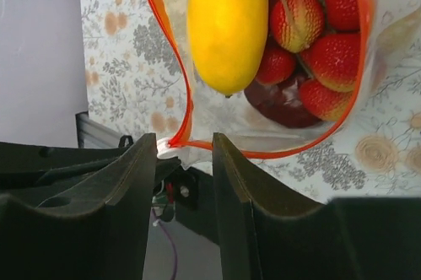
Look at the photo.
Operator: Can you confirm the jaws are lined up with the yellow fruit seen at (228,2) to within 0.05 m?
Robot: Yes
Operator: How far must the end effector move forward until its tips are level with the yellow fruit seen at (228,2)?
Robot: 0.094 m
